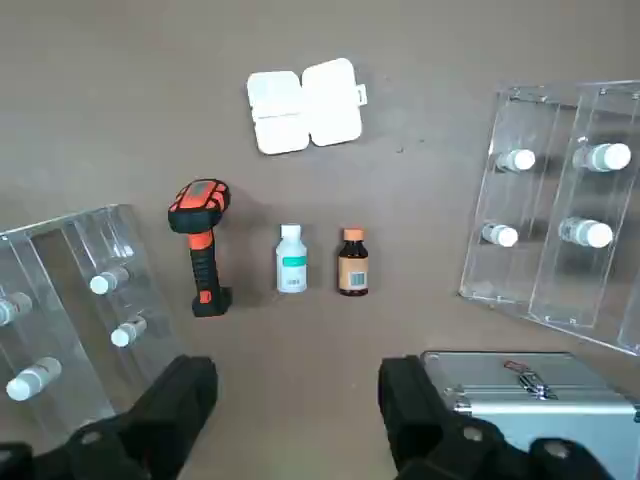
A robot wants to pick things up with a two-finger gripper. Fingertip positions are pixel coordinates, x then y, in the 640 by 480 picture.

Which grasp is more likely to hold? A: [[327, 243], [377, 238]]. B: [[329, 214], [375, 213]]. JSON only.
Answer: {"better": "A", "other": "misses"}

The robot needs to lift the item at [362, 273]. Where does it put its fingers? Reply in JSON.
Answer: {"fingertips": [[331, 260], [373, 259]]}

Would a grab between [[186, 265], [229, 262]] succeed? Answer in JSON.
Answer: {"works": true}

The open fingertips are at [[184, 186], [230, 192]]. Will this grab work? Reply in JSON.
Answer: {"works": false, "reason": "misses"}

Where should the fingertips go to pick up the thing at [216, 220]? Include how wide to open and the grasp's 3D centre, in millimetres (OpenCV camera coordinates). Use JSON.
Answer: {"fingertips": [[187, 249], [223, 247]], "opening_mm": 52, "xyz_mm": [-166, 6, 545]}

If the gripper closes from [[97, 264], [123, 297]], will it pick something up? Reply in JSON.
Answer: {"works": true}

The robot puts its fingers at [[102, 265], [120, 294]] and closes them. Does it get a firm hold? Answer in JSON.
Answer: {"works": true}

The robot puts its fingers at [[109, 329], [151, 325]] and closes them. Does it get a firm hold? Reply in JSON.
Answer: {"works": true}

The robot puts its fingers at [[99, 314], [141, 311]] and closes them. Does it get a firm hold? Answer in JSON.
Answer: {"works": false, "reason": "slips"}

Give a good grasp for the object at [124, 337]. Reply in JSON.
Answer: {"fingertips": [[119, 317], [142, 342]]}

